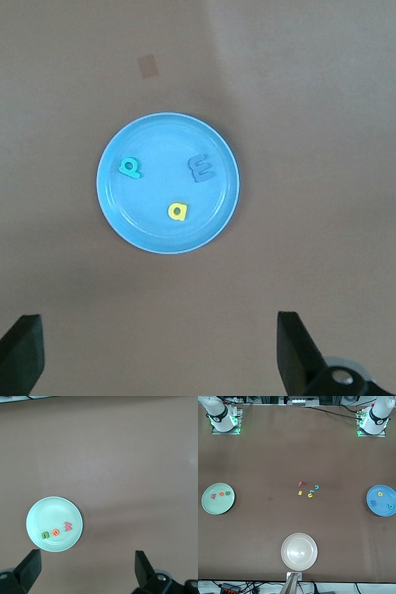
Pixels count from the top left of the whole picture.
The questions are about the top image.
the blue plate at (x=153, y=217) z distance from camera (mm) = 573
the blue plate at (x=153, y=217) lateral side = left
